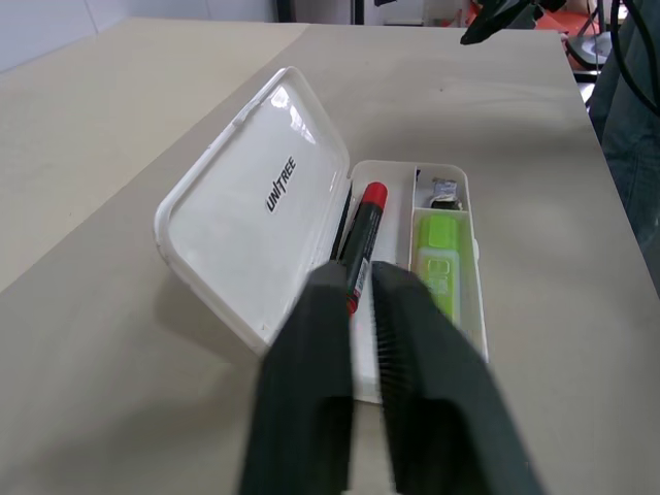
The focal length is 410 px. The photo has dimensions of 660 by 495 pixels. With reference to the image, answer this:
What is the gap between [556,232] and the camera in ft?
0.89

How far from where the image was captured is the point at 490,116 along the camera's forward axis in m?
0.41

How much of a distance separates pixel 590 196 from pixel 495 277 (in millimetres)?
122

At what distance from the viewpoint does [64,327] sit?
21.9 cm

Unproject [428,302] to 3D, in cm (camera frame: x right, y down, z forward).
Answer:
(1.9, 1.0, 7.8)

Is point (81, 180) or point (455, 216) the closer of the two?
point (455, 216)

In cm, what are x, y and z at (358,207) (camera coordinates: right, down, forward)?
(2.0, -2.8, 28.5)

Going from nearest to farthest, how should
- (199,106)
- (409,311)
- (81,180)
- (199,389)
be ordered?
(409,311), (199,389), (81,180), (199,106)

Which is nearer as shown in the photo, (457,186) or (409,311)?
(409,311)

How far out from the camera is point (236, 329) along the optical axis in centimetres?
16.0

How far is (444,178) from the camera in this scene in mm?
314

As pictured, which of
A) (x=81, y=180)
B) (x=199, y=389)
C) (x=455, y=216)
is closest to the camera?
(x=199, y=389)

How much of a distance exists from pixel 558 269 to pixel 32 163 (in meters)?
0.44

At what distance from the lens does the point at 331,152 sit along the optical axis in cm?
30.6

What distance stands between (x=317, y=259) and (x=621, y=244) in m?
0.20

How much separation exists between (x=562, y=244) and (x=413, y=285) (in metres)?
0.22

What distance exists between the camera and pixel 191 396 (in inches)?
7.26

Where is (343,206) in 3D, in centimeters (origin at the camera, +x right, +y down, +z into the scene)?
(1.0, -2.9, 28.3)

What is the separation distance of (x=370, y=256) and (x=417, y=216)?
4.8 centimetres

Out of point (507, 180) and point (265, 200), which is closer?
point (265, 200)

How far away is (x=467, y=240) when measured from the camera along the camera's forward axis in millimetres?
250

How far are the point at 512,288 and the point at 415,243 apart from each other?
62 millimetres

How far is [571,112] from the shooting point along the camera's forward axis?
1.327 feet
